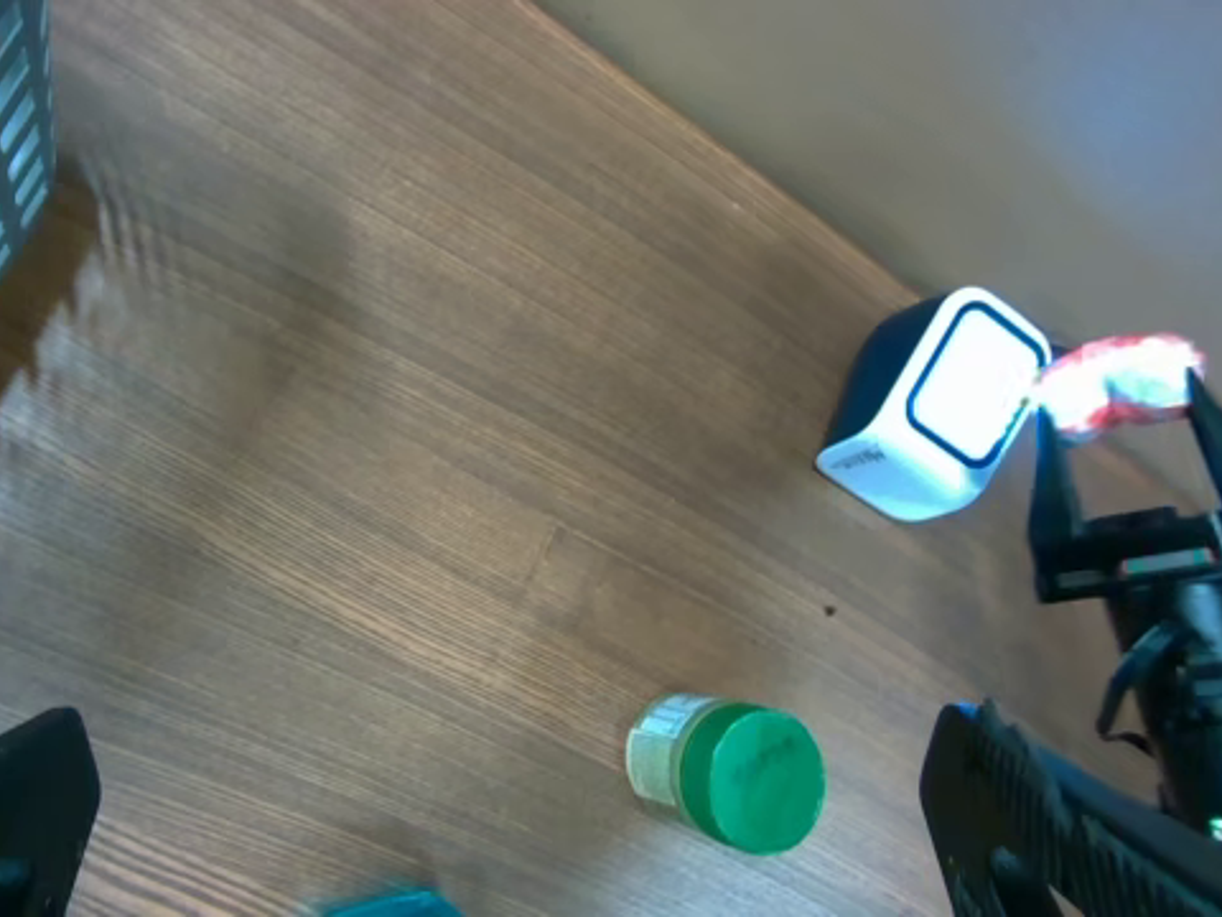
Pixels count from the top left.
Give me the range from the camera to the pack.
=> About 378 mm
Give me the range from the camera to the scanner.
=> About 476 mm
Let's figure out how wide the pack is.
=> About 42 mm
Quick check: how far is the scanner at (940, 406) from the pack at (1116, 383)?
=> About 103 mm
